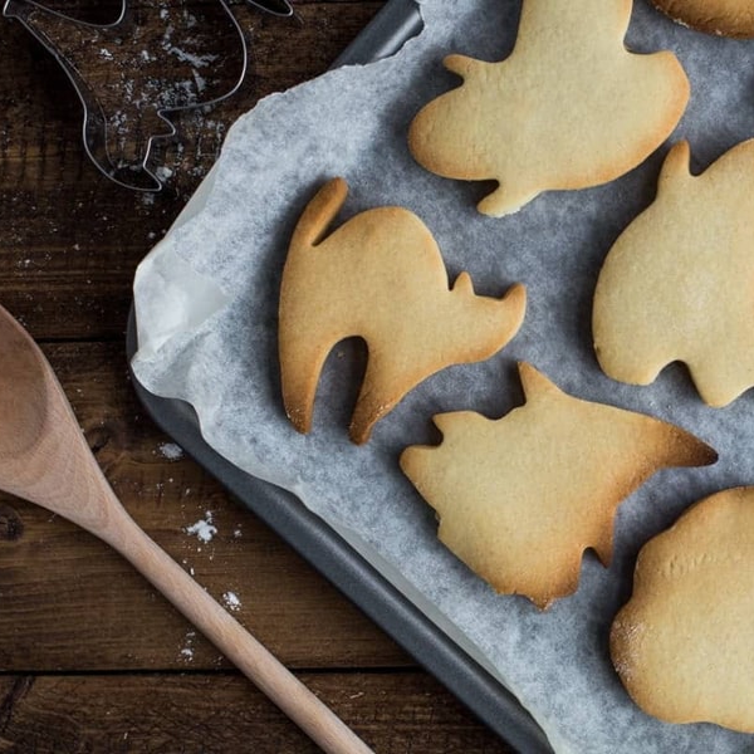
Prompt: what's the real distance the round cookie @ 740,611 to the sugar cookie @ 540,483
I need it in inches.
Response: 2.4 inches

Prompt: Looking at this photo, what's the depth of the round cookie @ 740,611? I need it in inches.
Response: 16.0 inches

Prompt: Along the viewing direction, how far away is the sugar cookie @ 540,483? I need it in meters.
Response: 0.409 meters

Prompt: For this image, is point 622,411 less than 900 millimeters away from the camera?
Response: yes

